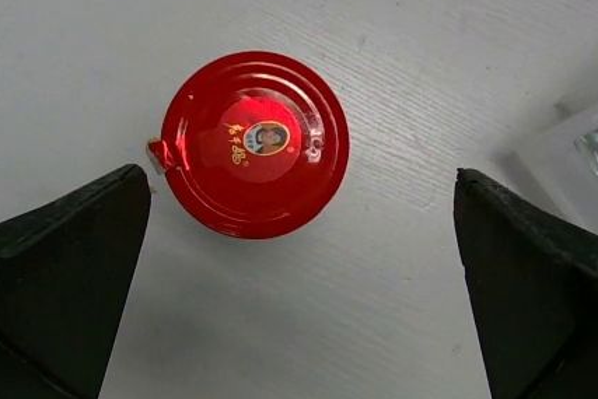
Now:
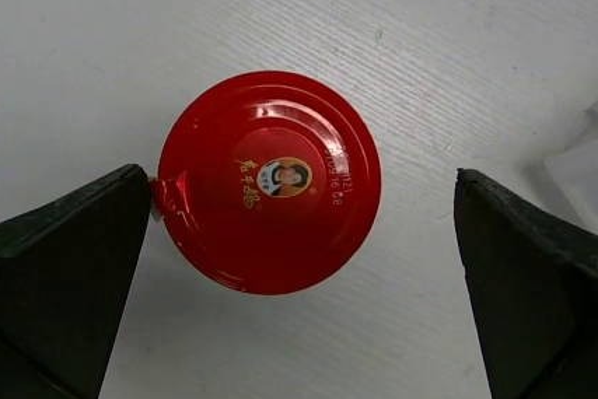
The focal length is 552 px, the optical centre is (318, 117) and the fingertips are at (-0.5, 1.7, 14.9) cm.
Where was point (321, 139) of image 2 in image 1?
[297, 107]
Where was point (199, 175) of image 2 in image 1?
[195, 138]
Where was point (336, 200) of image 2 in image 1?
[310, 158]
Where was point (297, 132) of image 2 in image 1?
[277, 100]
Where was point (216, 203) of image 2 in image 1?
[209, 161]
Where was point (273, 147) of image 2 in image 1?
[256, 113]
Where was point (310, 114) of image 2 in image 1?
[288, 85]
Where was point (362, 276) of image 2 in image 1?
[351, 260]
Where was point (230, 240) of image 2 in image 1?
[218, 190]
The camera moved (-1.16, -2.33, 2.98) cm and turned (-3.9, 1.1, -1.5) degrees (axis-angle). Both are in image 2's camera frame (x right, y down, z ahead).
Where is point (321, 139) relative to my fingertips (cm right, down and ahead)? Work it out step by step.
Same point in image 1: (297, 107)
Lens distortion: small
Without the rotation = (297, 107) rotated by (3.9, -1.1, 1.5) degrees = (287, 69)
Parallax in y = 69 − 139 = -70 px
Pixels from centre = 69 − 117 = -48 px
Depth = (focal length × move down − pixels from centre × move ahead) / parallax = (552 × (-2.33) − (-48) × 2.98) / (-70) = (-1286.16 − (-143.04)) / (-70) = -1143.12 / (-70) = 16.3 cm
Right of the camera = (x − centre x) × depth / focal length = (321 − 318) × 16.3 / 552 = 0.1 cm
Down from the camera = (y − centre y) × depth / focal length = (139 − 117) × 16.3 / 552 = 0.6 cm
Offset = (right, down, depth) − fingertips = (0.1, 0.6, 16.3) − (-0.5, 1.7, 14.9) = (0.6, -1.1, 1.4) cm
Between the fingers? no
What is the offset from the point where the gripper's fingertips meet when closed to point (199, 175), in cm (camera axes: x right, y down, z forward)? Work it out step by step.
Same point in image 1: (195, 138)
Lens distortion: small
Without the rotation = (195, 138) rotated by (3.9, -1.1, 1.5) degrees = (184, 97)
Parallax in y = 97 − 175 = -78 px
Pixels from centre = 97 − 117 = -20 px
Depth = (focal length × move down − pixels from centre × move ahead) / parallax = (552 × (-2.33) − (-20) × 2.98) / (-78) = (-1286.16 − (-59.6)) / (-78) = -1226.56 / (-78) = 15.7 cm
Right of the camera = (x − centre x) × depth / focal length = (199 − 318) × 15.7 / 552 = -3.4 cm
Down from the camera = (y − centre y) × depth / focal length = (175 − 117) × 15.7 / 552 = 1.6 cm
Offset = (right, down, depth) − fingertips = (-3.4, 1.6, 15.7) − (-0.5, 1.7, 14.9) = (-2.9, -0.1, 0.8) cm
Between the fingers? maybe
